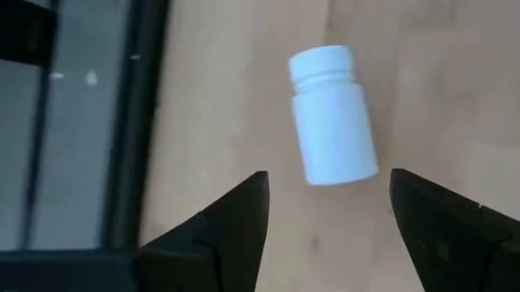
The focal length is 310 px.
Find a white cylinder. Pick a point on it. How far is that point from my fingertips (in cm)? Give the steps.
Where the fingertips would meet: pixel (327, 179), depth: about 11.0 cm
White cylinder: pixel (329, 103), depth: about 15.6 cm
Ahead = object depth - fingertip depth = 15.6 - 11.0 = 4.6 cm
Right of the fingertips: about 0.5 cm
Down from the fingertips: about -3.1 cm
Distance = sqrt(ahead^2 + right^2 + down^2) = sqrt(4.6^2 + 0.5^2 + (-3.1)^2) = 5.6 cm
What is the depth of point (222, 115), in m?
0.20
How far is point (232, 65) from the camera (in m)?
0.20
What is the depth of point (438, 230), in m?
0.07
